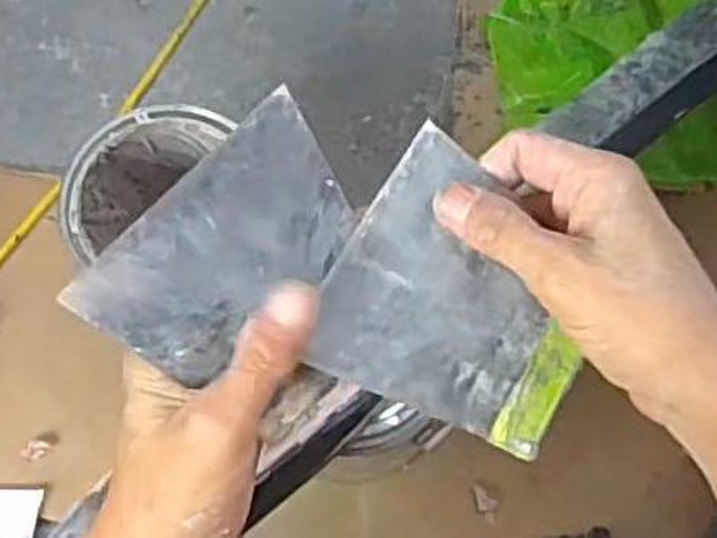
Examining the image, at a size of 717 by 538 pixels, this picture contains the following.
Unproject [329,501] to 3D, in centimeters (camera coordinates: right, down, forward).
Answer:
(-2.6, 20.9, 82.6)

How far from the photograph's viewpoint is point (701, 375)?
30.4 centimetres

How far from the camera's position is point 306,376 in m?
0.351

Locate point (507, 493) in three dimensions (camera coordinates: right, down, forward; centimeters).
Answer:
(13.6, 20.5, 83.5)

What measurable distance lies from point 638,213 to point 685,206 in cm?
64.3

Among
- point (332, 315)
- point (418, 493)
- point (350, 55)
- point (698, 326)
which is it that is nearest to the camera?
point (698, 326)

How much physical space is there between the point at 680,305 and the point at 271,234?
0.145 metres

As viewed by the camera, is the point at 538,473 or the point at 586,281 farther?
the point at 538,473

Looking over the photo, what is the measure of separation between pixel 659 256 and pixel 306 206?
12.7 cm

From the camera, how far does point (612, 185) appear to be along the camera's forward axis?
0.325 metres

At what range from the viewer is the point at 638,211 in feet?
1.053

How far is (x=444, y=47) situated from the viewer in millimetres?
960

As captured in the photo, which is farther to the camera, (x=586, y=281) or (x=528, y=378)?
(x=528, y=378)

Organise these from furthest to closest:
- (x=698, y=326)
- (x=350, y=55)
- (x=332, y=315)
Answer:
(x=350, y=55), (x=332, y=315), (x=698, y=326)

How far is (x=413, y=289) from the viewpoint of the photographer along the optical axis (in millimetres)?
351

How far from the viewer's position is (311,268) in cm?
34.5

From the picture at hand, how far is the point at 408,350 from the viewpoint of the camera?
346mm

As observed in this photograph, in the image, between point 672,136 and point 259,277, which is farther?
point 672,136

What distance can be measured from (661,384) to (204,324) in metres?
0.159

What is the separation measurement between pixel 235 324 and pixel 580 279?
12.3cm

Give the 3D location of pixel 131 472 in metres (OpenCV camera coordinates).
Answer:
(-0.079, 0.070, 0.319)

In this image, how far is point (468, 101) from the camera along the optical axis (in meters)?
0.932

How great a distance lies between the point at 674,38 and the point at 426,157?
50.2 centimetres
